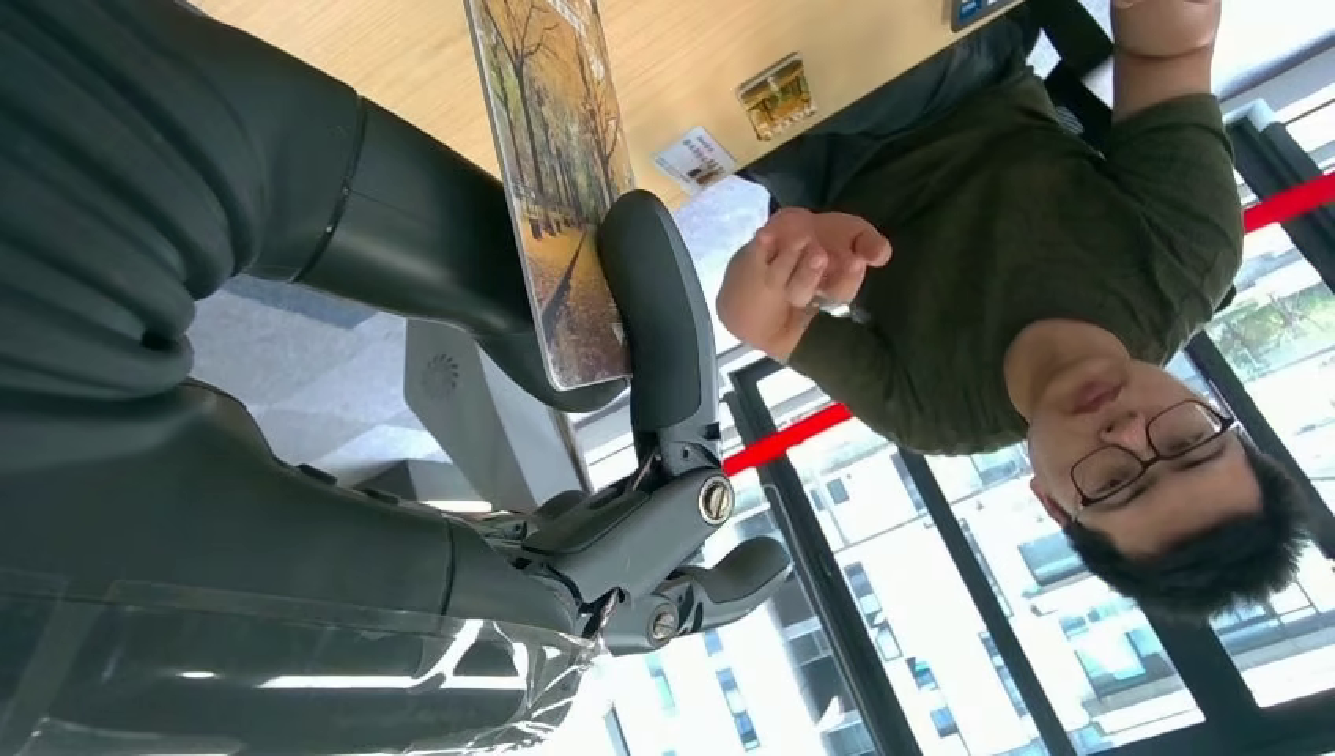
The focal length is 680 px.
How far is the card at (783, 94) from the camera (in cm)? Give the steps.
Physical span ~ 5.5 cm
Opposite edges: (749, 116), (807, 81)
Apparent span = sqrt((807 - 749)**2 + (116 - 81)**2) = 68 px
Depth = focal length * physical span / apparent span = 680 * 5.5 / 68 = 55.0 cm
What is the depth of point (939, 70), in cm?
80.2
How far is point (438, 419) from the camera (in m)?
1.338
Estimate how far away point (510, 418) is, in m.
1.322
